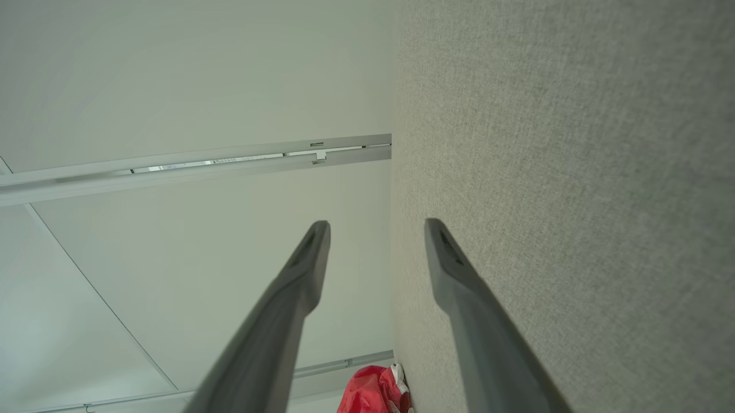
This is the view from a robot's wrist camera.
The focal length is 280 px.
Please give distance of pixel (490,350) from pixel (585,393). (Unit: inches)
4.7 in
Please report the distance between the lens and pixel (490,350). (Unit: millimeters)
65 mm
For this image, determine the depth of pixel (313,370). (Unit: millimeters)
1258 mm
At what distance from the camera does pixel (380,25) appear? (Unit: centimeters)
63.2 cm
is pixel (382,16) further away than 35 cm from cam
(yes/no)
yes
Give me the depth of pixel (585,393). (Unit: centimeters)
13.4 cm
